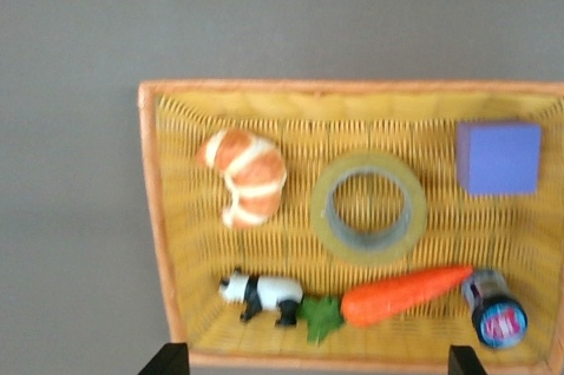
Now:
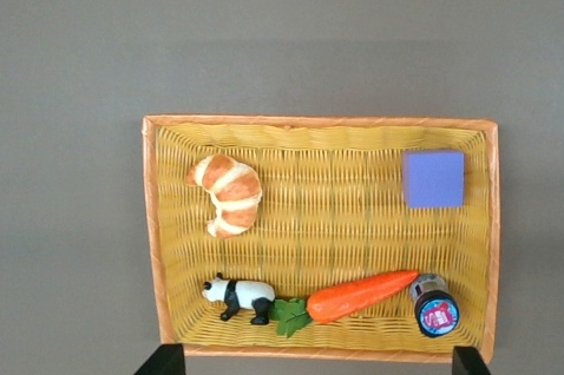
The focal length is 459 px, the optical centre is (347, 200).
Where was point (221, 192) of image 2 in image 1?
[237, 175]
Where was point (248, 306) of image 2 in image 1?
[272, 306]
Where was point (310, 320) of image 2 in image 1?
[345, 323]
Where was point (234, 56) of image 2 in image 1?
[248, 3]
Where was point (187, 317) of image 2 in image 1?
[200, 320]
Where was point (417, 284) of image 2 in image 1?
[471, 283]
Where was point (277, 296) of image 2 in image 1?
[306, 293]
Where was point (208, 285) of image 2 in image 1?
[225, 283]
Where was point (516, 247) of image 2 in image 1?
out of view
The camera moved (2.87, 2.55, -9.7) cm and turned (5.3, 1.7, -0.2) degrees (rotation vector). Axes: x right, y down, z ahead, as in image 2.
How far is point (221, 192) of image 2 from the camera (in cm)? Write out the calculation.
Match in image 1: (237, 175)
Lens distortion: small
Corrected for the turn = (237, 175) rotated by (-5.3, -1.7, 0.2) degrees = (223, 217)
Parallax in y = 217 - 192 = 25 px
Pixels from centre = 217 - 200 = 17 px
Depth = (focal length · move down - pixels from centre · move ahead) / parallax = (459 · 2.55 - 17 · (-9.7)) / 25 = (1170.45 - (-164.9)) / 25 = 1335.35 / 25 = 53.4 cm
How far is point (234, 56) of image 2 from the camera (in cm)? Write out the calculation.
Match in image 1: (248, 3)
Lens distortion: small
Corrected for the turn = (248, 3) rotated by (-5.3, -1.7, 0.2) degrees = (238, 50)
Parallax in y = 50 - 56 = -6 px, too small to triangulate
Depth by eye ≈ 55.6 cm
